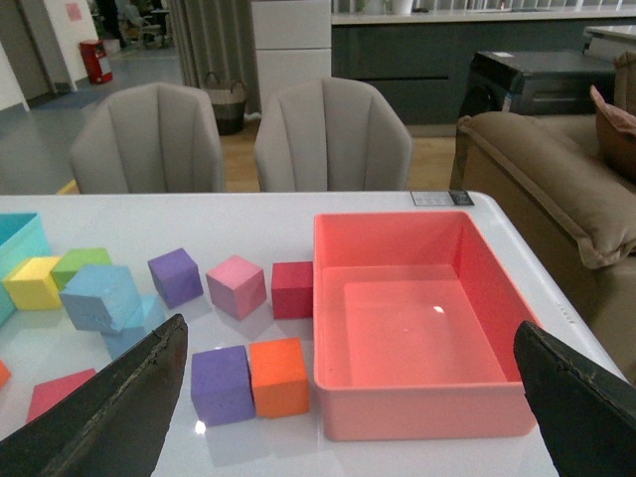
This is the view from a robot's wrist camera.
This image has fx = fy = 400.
Between point 434,317 and point 416,416, how far is it?
A) 382 millimetres
B) 1270 millimetres
C) 209 millimetres
D) 696 millimetres
-> C
What distance is point 501,320 from the camera at?
A) 297 millimetres
B) 503 millimetres
-> B
Need the farther of point 434,317 and point 416,416 from the camera.
A) point 416,416
B) point 434,317
-> B
How far is point 149,115 beyond point 464,423 as seen from the camera?
A) 1610 millimetres
B) 749 millimetres
C) 7444 millimetres
D) 3462 millimetres
-> B
Which is at a greater distance from the camera, point 564,189 or point 493,261?
A) point 564,189
B) point 493,261
-> A
What's the straight distance from point 149,115 over to point 564,189?
A) 2192 millimetres
B) 355 millimetres
C) 1195 millimetres
D) 652 millimetres
-> C
